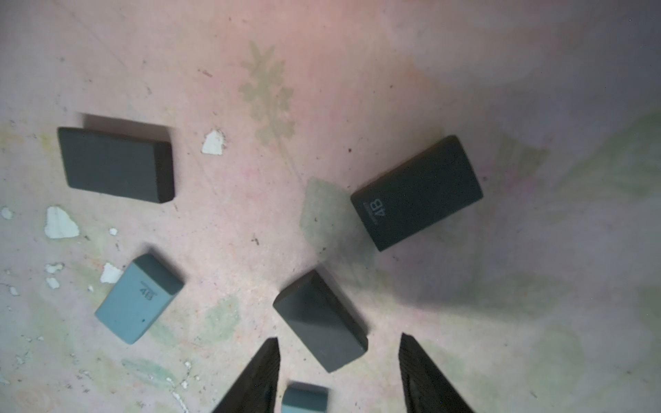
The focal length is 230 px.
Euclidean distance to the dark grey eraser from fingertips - 0.6 inches
